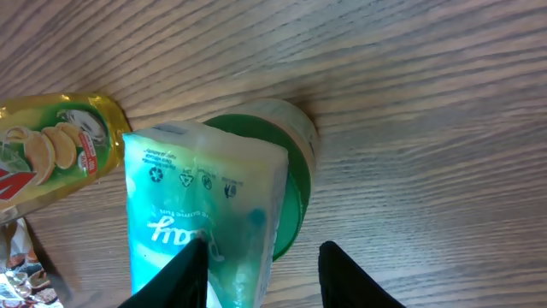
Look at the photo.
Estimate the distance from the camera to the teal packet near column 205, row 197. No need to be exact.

I'd say 8 centimetres.

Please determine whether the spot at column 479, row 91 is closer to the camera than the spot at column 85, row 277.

Yes.

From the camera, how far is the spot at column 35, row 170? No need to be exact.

Approximately 15 centimetres.

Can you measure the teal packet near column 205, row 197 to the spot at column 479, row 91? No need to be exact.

I'd say 16 centimetres.

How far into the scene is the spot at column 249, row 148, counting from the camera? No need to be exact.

I'd estimate 9 centimetres.

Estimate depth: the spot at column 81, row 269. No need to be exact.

The depth is 29 centimetres.

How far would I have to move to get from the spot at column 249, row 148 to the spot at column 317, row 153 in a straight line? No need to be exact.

I get 9 centimetres.

